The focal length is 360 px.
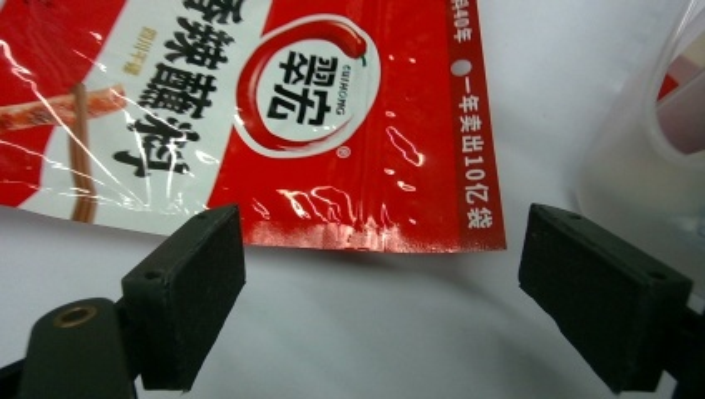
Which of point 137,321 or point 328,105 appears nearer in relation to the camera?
point 137,321

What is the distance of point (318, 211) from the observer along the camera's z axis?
12.7 centimetres

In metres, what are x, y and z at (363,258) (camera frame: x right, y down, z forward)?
(0.004, 0.021, 0.129)

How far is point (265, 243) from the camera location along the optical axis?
0.122 meters

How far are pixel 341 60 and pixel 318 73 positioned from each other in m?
0.013

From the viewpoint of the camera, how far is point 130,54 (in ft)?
0.496

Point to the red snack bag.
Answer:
(275,117)

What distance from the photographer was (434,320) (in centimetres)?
12.1

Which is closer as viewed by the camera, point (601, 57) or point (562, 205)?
point (562, 205)

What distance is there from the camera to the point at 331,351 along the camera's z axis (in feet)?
0.378

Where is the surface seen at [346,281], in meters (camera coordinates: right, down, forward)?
(-0.002, 0.029, 0.125)

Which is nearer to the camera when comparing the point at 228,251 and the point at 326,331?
the point at 228,251

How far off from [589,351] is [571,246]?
0.021 metres

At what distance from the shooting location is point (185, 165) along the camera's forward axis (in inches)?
5.37

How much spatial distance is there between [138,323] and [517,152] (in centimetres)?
14.7

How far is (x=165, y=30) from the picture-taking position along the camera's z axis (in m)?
0.161

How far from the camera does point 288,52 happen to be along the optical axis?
6.67 inches

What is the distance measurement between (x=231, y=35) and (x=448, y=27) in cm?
10.0
